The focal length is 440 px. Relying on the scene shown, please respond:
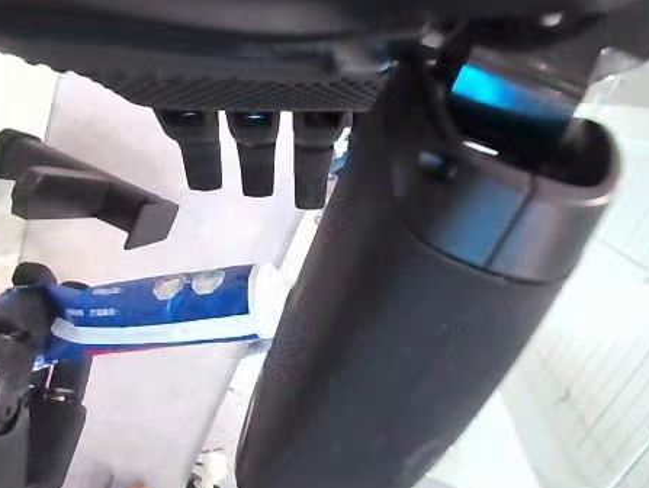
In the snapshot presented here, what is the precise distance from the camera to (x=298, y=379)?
0.225 ft

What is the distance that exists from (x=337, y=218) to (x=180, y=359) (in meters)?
0.563

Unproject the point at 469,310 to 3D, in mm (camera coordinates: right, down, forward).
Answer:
(17, 8, 53)

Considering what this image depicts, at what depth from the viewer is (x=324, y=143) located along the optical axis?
14.1cm

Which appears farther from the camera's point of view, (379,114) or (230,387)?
(230,387)

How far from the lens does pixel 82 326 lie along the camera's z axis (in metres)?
0.159

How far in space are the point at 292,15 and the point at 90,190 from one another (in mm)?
384

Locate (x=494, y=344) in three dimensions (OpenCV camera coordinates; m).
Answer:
(0.021, 0.013, 0.057)

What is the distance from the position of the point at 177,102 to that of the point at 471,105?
2.49 inches

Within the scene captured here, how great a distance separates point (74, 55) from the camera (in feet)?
0.174

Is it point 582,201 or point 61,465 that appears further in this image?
point 61,465

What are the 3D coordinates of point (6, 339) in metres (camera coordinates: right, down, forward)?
(-0.106, 0.032, 0.143)

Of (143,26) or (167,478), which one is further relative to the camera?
(167,478)

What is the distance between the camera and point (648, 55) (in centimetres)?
4.8

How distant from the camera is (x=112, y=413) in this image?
606 mm

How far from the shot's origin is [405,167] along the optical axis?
0.166 feet

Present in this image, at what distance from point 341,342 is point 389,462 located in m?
0.022

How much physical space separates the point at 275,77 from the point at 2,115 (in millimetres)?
474

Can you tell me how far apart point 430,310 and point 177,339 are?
11.5 centimetres

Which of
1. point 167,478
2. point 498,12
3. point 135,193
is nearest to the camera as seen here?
point 498,12

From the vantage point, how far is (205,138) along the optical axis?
5.53 inches

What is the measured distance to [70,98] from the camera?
1.585 feet

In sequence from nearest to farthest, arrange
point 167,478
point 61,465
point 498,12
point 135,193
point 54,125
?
1. point 498,12
2. point 61,465
3. point 135,193
4. point 54,125
5. point 167,478
